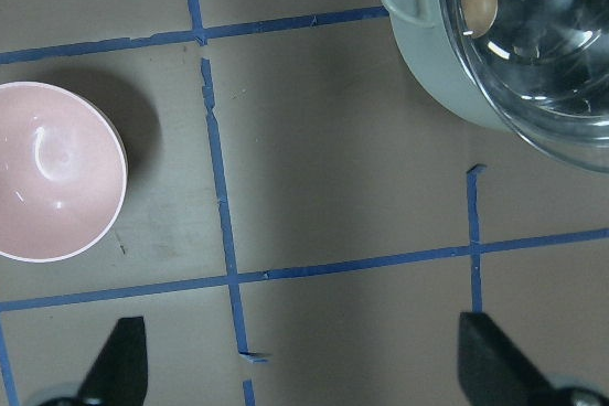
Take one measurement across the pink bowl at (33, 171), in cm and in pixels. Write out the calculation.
Actual span ≈ 14.4 cm
Edge pixels: (33, 83), (33, 260)
Span in pixels = 260 - 83 = 177 px
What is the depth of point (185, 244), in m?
0.50
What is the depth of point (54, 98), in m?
0.43
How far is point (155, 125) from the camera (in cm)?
47.5
